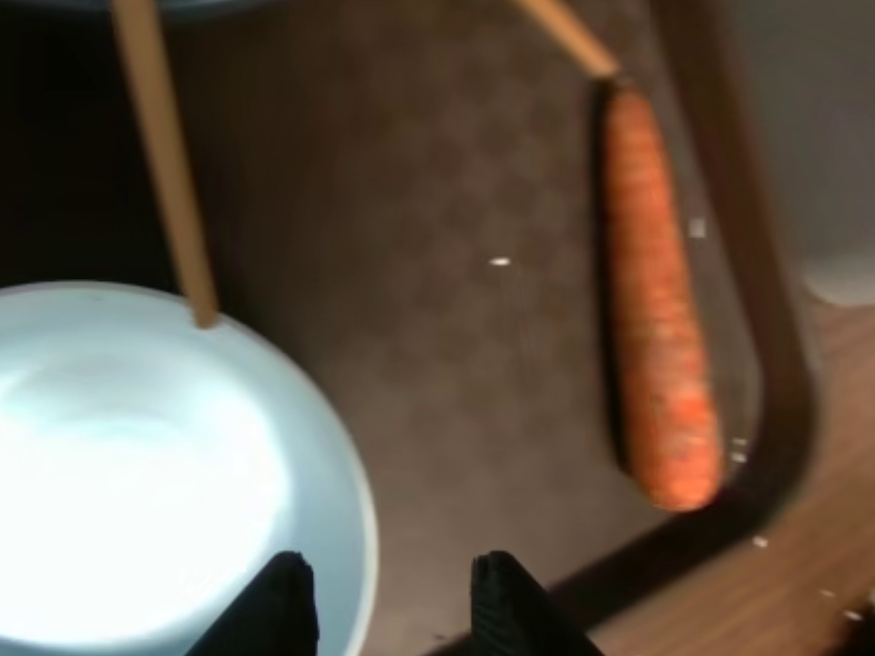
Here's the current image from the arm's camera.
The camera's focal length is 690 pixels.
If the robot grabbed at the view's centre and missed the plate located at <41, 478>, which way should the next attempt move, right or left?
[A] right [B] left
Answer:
[B] left
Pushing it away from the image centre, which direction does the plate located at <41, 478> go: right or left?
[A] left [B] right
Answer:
[A] left
